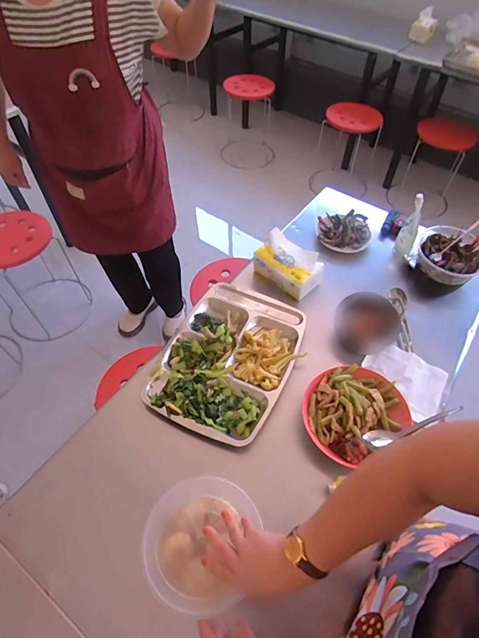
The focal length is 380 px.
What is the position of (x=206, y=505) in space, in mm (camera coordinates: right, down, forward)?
(-50, 283, 569)

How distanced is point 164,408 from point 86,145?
695mm

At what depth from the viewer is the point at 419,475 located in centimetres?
33.6

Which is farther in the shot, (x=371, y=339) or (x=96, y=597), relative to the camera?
(x=371, y=339)

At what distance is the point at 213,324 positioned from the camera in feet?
2.667

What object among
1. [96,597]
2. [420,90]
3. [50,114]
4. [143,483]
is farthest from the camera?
[420,90]

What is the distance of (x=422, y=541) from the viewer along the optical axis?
1.524 feet

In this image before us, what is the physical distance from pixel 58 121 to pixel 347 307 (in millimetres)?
801

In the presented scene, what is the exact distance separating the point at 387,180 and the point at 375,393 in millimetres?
2015

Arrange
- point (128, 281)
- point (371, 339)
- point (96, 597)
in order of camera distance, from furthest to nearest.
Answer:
point (128, 281) → point (371, 339) → point (96, 597)

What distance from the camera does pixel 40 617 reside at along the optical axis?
0.600 meters

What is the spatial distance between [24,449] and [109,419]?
110.9 centimetres

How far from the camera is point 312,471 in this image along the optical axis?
701 mm

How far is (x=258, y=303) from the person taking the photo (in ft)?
2.792

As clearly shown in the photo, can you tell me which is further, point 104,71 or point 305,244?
point 305,244

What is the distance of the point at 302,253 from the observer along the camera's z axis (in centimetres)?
86.2

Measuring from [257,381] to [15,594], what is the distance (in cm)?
52.4

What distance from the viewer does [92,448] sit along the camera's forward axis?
66.2cm

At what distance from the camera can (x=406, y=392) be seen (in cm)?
74.2

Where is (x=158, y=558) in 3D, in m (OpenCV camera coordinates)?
(-0.117, 0.348, 0.546)

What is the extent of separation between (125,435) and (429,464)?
20.75 inches

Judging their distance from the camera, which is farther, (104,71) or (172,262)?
(172,262)

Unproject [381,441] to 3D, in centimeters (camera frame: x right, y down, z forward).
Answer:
(25.5, 21.9, 66.1)
